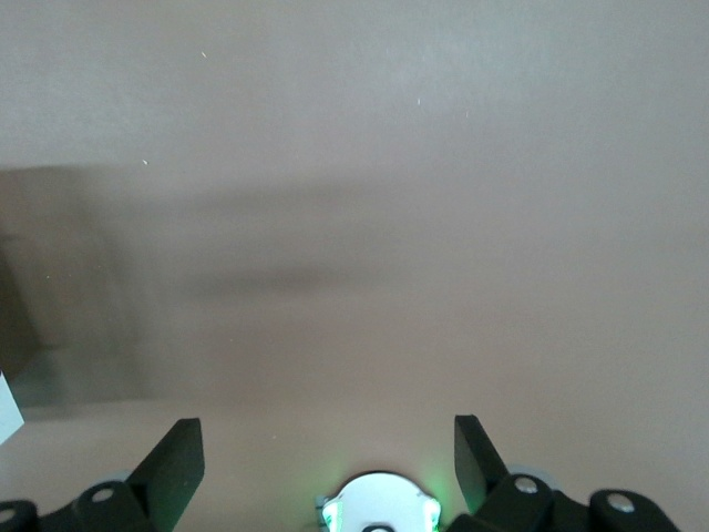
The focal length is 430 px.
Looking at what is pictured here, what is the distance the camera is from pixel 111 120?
524mm

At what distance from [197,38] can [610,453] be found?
2.662 ft

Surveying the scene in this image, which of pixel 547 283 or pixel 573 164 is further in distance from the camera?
pixel 547 283

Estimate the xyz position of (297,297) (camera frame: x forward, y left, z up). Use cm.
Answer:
(59.3, 8.3, -4.1)

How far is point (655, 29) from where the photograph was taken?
1.504 ft

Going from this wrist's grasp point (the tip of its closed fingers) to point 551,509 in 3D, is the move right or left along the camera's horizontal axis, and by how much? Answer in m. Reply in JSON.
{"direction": "right", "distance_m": 0.055}

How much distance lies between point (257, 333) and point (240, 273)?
93 mm

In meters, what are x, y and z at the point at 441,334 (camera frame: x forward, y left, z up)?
(0.599, -0.117, -0.093)

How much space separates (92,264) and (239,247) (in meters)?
0.214

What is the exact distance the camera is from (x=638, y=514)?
0.299ft

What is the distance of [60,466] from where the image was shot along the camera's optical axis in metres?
0.730

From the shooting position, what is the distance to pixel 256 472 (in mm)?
708

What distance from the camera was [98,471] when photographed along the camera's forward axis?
729 millimetres

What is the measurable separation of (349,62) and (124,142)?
0.972ft

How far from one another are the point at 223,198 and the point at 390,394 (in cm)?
36.5

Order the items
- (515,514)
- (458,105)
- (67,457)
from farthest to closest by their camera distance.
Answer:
(67,457)
(458,105)
(515,514)

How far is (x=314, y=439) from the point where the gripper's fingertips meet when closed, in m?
0.558

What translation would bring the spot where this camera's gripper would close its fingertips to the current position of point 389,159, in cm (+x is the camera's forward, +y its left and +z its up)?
(35.8, -5.0, 19.2)

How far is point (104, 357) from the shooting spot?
2.118 ft

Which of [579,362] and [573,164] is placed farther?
[579,362]

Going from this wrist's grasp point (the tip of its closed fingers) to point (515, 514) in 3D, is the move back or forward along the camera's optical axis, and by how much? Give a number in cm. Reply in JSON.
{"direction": "back", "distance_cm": 7.0}

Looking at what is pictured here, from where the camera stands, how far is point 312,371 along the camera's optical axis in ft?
2.076

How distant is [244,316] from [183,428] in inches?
18.86

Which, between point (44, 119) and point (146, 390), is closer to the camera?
point (44, 119)

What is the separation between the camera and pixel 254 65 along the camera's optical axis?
49.4 centimetres

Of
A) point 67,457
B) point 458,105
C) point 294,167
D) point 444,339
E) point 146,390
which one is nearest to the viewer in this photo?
point 458,105

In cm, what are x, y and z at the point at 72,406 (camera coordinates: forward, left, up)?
(68.2, 45.8, -22.3)
